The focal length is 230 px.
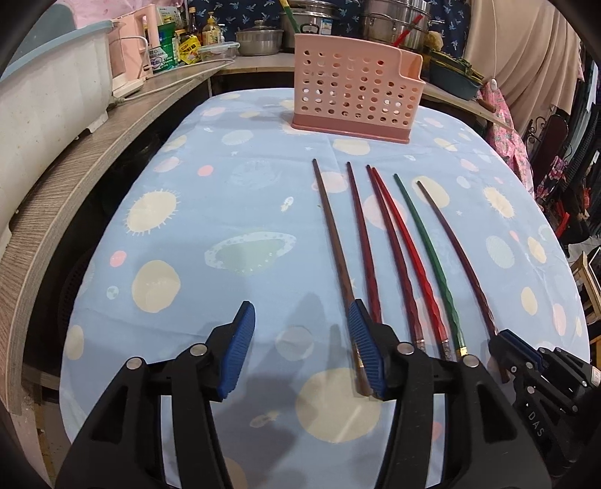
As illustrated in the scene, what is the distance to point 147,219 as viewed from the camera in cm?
19.8

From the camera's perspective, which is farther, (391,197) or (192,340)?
(391,197)

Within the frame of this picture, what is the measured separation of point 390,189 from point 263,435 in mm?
250

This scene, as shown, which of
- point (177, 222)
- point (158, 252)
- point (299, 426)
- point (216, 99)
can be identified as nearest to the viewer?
point (299, 426)

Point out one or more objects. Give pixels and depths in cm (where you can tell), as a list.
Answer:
- pink perforated utensil holder (355, 90): 25.2 cm
- wooden counter (67, 176)
- blue planet-print tablecloth (225, 210): 20.7 cm

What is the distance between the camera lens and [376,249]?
18.7cm

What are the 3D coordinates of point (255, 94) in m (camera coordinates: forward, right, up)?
(0.415, -0.098, 0.319)

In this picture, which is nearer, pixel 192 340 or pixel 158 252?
pixel 192 340

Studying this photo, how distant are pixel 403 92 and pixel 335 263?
0.258m

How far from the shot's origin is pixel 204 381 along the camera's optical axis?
0.062 metres

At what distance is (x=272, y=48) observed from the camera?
0.636 m

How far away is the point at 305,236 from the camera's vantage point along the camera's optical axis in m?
0.192

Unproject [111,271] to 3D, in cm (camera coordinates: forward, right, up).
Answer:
(15.9, -17.6, -2.6)

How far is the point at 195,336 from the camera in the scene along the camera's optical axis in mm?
139

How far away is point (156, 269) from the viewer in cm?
16.7

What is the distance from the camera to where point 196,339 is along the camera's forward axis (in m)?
0.137

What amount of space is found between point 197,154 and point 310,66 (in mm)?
189

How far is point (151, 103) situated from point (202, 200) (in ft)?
0.752
